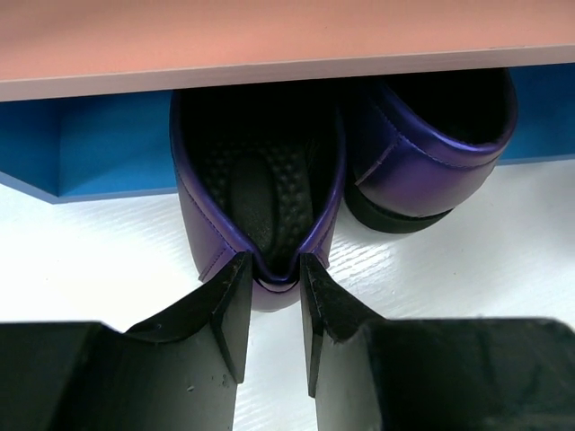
I'd like the distance from the camera to the spot at (17, 305). (in millimetres) Answer in a sentence. From the lens, the spot at (17, 305) is about 233 millimeters away.
From the camera's point of view, which is nearer: the spot at (171, 245) or the spot at (252, 81)? Answer in a sentence. Of the spot at (252, 81) and the spot at (171, 245), the one nearer the lens is the spot at (252, 81).
Is the spot at (405, 202) nearer the camera than the spot at (340, 16), or is it the reverse? Answer in a sentence. For the spot at (405, 202) versus the spot at (340, 16), closer to the camera is the spot at (340, 16).
Judging by depth only, is the spot at (314, 219) nearer to the viewer than the spot at (526, 153)? (yes/no) Yes.
What is the distance between the spot at (171, 245) and the spot at (526, 153), measured point to point in millimetres? Answer in a sentence. The real-world distance between the spot at (171, 245) and the spot at (526, 153) is approximately 271 millimeters.
